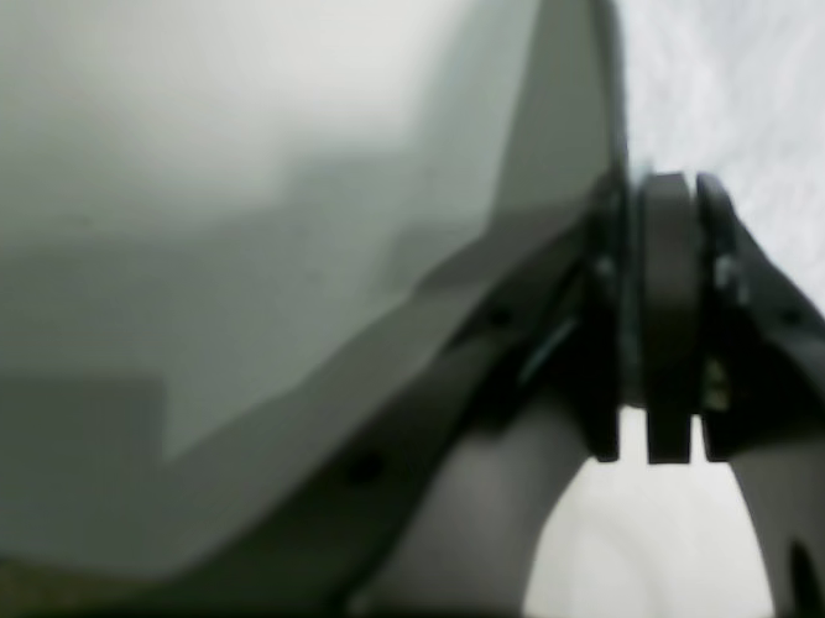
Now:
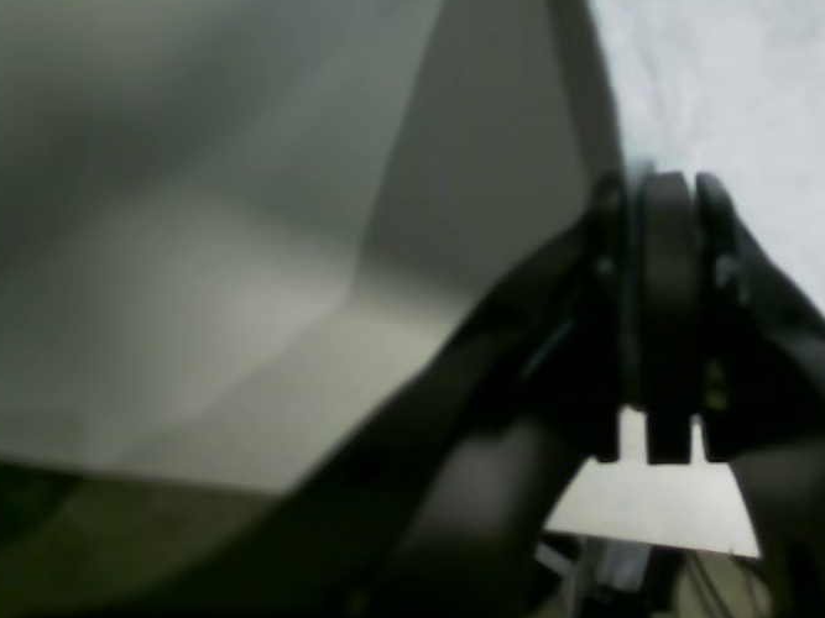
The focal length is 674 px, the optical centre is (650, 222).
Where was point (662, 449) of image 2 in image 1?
on the gripper
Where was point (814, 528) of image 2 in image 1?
on the gripper
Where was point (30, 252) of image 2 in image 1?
out of view
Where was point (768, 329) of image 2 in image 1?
on the gripper
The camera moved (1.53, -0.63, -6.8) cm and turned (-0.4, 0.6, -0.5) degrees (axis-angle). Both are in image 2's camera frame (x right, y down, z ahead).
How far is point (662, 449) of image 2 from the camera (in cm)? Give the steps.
Same point in image 1: it moves with the camera, so can't triangulate
Depth by eye ≈ 9.9 cm
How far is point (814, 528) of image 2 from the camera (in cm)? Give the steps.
Same point in image 1: it moves with the camera, so can't triangulate
Depth by eye ≈ 7.1 cm
